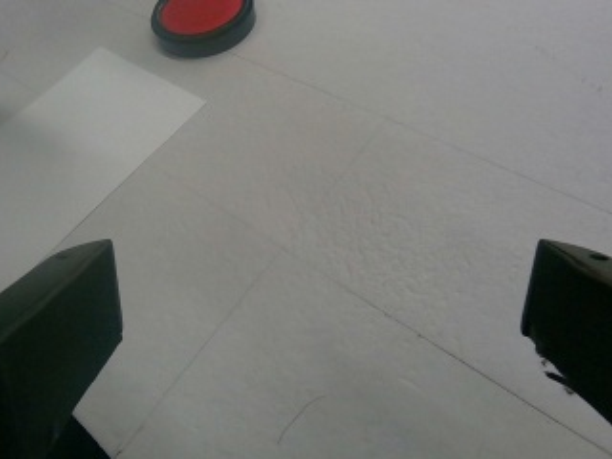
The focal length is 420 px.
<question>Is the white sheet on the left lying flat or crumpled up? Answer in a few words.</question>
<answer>Lying flat</answer>
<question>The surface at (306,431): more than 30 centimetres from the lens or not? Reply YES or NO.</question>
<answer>NO</answer>
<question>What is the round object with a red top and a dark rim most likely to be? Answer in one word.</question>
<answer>Button</answer>
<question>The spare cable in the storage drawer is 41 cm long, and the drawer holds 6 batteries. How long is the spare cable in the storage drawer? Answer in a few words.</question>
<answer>41 cm</answer>
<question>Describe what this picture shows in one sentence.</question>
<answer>Two dark gripper fingers frame a pale, lightly textured surface with thin lines on it, with a white sheet at the left and a round red-topped object with a dark rim at the top.</answer>
